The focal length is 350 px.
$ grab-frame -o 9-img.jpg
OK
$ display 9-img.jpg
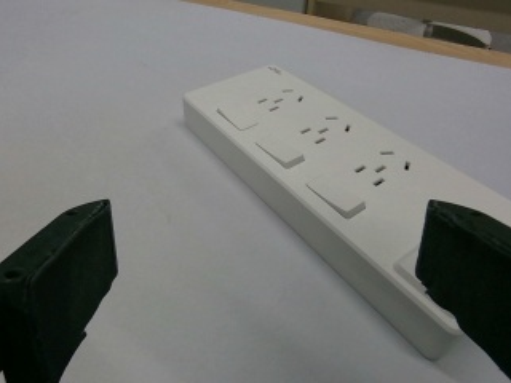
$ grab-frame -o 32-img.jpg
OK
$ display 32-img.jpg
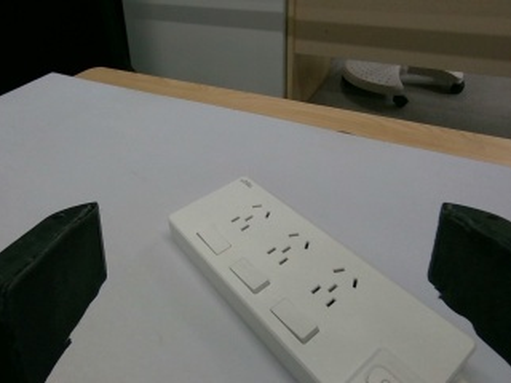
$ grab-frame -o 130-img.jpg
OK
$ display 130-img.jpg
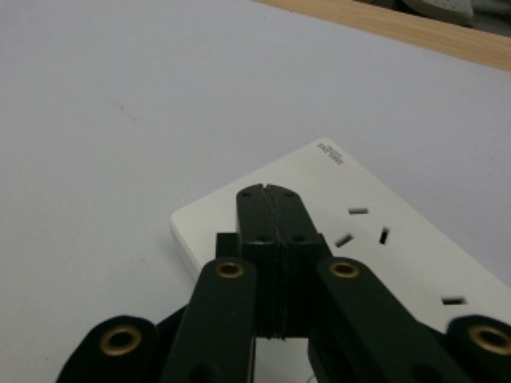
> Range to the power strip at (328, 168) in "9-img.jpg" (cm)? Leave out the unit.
19.4
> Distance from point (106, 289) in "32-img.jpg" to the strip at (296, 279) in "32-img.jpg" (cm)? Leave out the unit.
14.6
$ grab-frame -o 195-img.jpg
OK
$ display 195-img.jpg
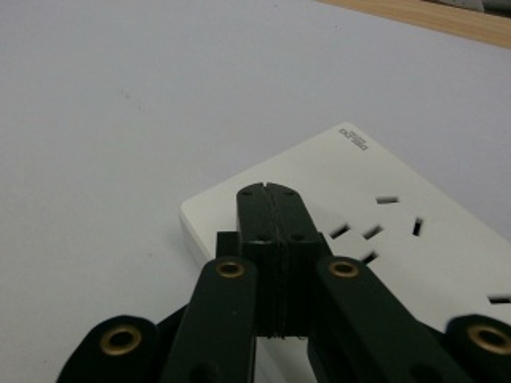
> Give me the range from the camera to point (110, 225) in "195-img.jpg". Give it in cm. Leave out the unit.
14.9
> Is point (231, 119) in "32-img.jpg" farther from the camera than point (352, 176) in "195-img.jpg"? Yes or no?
Yes
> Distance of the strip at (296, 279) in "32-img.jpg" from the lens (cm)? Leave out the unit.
23.8
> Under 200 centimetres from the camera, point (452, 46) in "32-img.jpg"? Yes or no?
Yes
